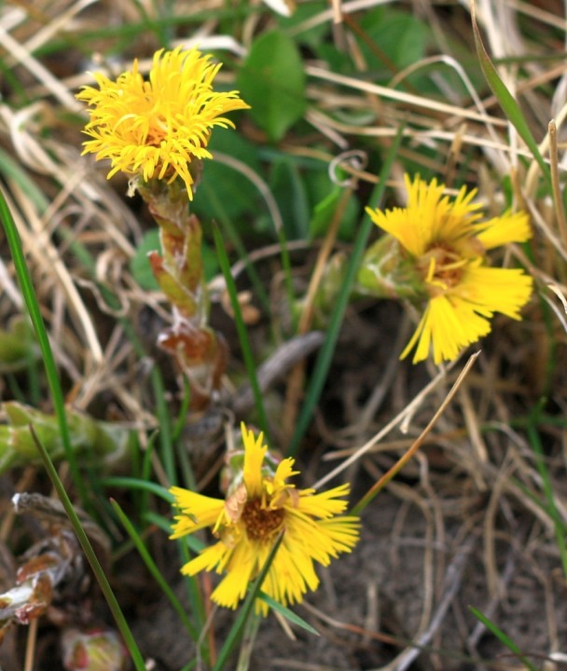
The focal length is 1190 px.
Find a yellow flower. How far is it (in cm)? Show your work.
Location: (263, 527)
Edges: (173, 528), (358, 532)
Span in pixels = √((358 − 173)² + (532 − 528)²) = 185 px
Real span ≈ 2.5 cm
Depth = focal length × real span ÷ span in pixels = 1190 × 2.5 ÷ 185 = 16.1 cm
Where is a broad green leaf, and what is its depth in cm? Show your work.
Location: (273, 83)
Edges: (270, 32), (277, 141)
Span in pixels = √((277 − 270)² + (141 − 32)²) = 109 px
Real span ≈ 1.9 cm
Depth = focal length × real span ÷ span in pixels = 1190 × 1.9 ÷ 109 = 20.7 cm
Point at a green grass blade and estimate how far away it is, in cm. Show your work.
Location: (340, 306)
Edges: (293, 454), (402, 127)
Span in pixels = √((402 − 293)² + (454 − 127)²) = 345 px
Real span ≈ 5.5 cm
Depth = focal length × real span ÷ span in pixels = 1190 × 5.5 ÷ 345 = 19.0 cm
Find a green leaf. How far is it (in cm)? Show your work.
Location: (506, 100)
Edges: (473, 3), (549, 184)
Span in pixels = √((549 − 473)² + (184 − 3)²) = 196 px
Real span ≈ 2.8 cm
Depth = focal length × real span ÷ span in pixels = 1190 × 2.8 ÷ 196 = 17.0 cm
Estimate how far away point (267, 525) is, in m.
0.16
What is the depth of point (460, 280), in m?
0.17
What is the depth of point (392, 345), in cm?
21.1
